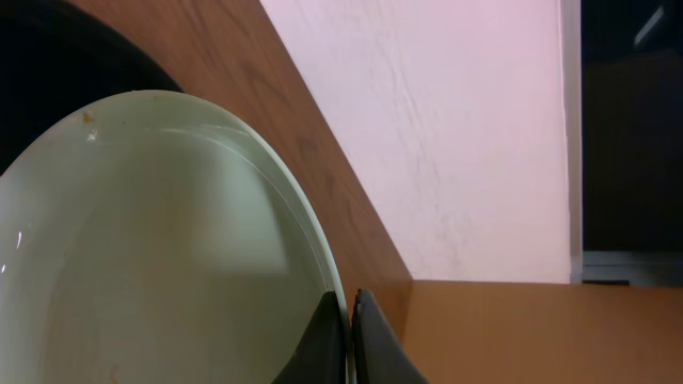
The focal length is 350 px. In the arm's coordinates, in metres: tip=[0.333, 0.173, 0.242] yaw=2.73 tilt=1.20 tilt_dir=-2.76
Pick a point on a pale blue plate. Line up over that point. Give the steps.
Pale blue plate: pixel (160, 246)
Going straight down, the gripper lands at: (140, 308)
Gap right in the picture ≈ 0.000 m
Gap up in the picture ≈ 0.025 m
Picture right, in the arm's axes = (cos(yaw), sin(yaw)) = (cos(2.73), sin(2.73)) = (-0.916, 0.400)
Picture up, in the arm's axes = (-sin(yaw), cos(yaw)) = (-0.400, -0.916)
Move = gap right · picture right + gap up · picture up = 0.000 · (-0.916, 0.400) + 0.025 · (-0.400, -0.916) = (-0.010, -0.023) m
Goal = tip + move = (0.333, 0.173) + (-0.010, -0.023) = (0.323, 0.150) m
Distance to move = √((-0.010)² + (-0.023)²) = 0.025 m
Already lined up (within 0.02 m)? 0.025 ≥ 0.02, so no
